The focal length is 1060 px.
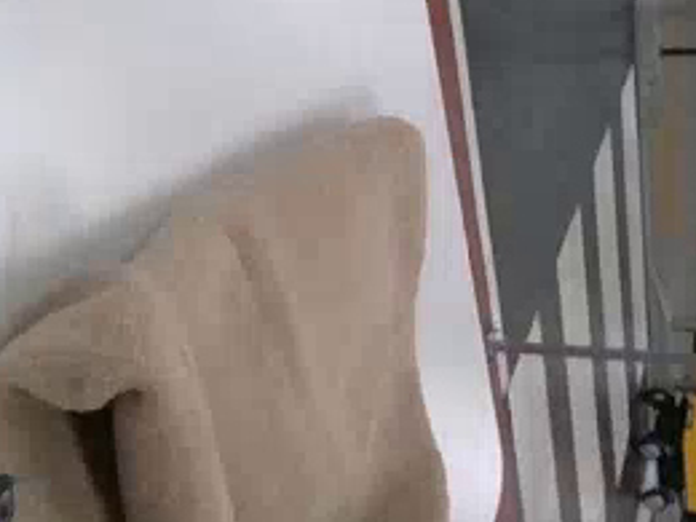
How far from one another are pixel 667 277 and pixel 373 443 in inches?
303.49

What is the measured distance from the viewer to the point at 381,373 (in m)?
0.493

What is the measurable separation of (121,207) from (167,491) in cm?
10.3

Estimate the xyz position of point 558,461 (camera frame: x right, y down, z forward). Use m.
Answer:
(0.984, 0.936, 4.882)

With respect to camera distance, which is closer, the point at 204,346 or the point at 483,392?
the point at 204,346

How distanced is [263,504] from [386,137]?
0.185 m

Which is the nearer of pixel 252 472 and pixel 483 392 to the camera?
pixel 252 472

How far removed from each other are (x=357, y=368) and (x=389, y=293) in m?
0.052

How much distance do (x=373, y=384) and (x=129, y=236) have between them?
0.512 feet

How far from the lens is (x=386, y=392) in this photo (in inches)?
19.76

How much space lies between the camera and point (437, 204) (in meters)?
0.650

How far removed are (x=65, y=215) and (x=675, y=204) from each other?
8.298 meters

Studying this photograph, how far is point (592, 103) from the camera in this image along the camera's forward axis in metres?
5.350

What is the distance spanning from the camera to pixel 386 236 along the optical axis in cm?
49.7

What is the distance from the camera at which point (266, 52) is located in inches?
17.62

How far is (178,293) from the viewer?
1.086 feet

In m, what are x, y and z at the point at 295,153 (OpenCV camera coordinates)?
(-0.020, -0.043, 0.420)

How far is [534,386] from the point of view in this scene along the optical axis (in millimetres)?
4372

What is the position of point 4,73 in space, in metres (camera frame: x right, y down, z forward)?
(-0.098, -0.054, 0.306)

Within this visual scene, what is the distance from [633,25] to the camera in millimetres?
6473
